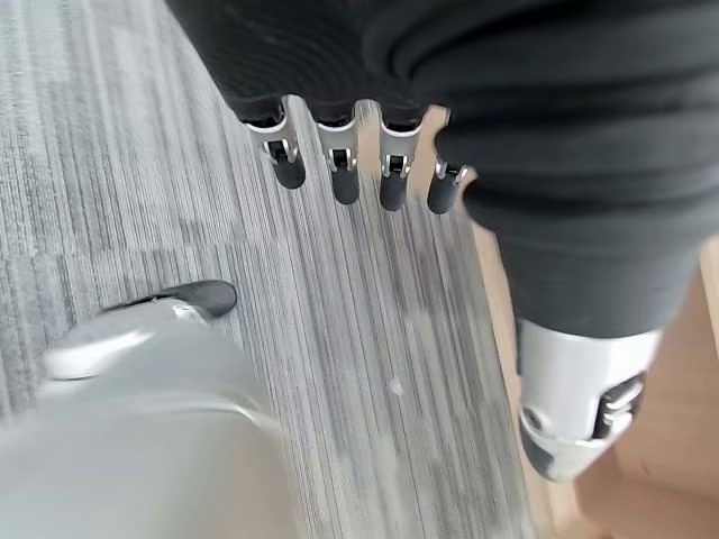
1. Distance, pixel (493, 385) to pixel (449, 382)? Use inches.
Approximately 6.1 in.
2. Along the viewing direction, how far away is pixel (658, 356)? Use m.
The depth is 0.909 m.
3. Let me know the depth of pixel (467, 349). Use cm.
Depth: 86.7 cm.
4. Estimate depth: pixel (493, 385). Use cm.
Somewhere near 90.0 cm.
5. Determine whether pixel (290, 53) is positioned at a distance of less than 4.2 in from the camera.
yes
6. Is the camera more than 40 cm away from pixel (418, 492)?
yes
